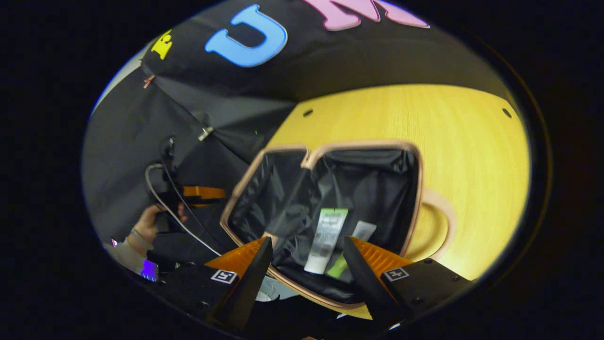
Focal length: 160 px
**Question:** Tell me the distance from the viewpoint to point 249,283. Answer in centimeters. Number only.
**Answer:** 6.5

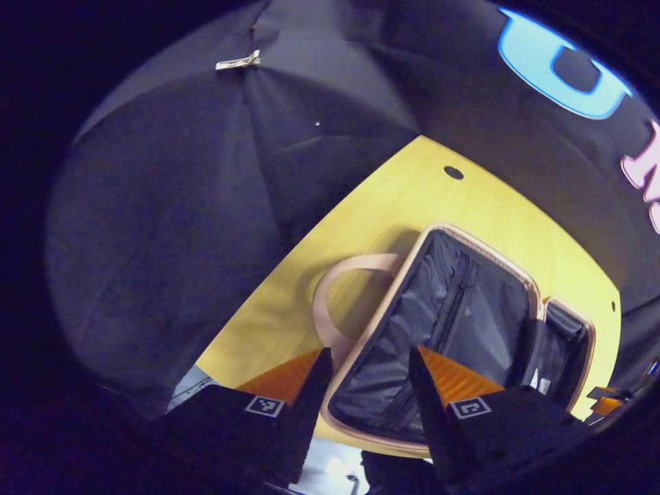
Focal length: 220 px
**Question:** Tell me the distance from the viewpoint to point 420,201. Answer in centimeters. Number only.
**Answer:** 38.7

